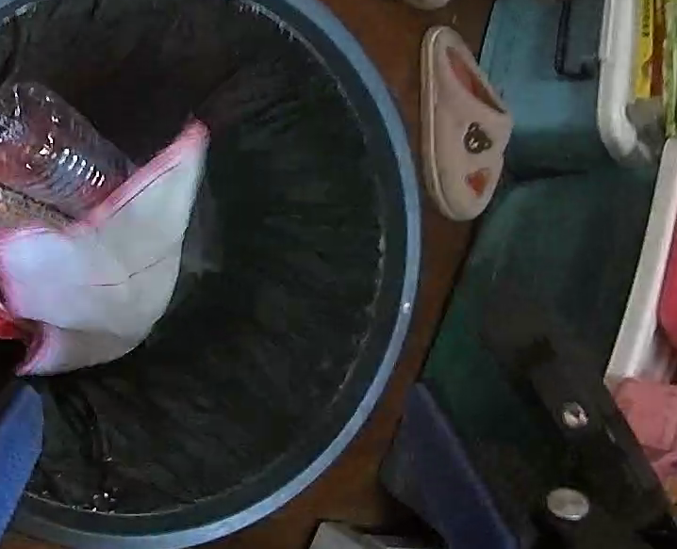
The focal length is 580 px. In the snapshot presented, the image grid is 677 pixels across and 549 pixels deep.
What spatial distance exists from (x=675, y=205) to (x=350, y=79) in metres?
0.452

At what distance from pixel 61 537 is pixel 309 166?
0.239m

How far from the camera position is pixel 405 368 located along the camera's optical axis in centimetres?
76.9

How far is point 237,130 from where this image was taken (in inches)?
13.96

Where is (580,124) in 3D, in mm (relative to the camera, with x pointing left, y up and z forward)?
(-307, 177, 663)

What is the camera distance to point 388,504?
2.621ft

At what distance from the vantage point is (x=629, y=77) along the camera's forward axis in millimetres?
617

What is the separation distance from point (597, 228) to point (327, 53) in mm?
507

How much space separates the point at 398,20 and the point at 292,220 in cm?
46.7

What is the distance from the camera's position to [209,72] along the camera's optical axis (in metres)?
0.306

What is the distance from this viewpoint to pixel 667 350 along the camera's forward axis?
563 mm

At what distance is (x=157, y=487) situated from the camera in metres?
0.266

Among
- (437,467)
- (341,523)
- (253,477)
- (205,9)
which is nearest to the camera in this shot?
(437,467)

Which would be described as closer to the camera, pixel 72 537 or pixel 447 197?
pixel 72 537

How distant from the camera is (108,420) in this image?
0.313 metres

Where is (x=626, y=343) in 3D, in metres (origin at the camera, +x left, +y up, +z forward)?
(-0.289, -0.070, 0.526)

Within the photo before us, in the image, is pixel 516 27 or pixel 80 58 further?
pixel 516 27

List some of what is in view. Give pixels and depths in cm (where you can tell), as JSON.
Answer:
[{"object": "trash bin", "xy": [378, 153], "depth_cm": 30.2}, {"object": "black liner", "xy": [227, 379], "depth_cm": 35.8}, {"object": "clear bottle", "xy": [39, 143]}]
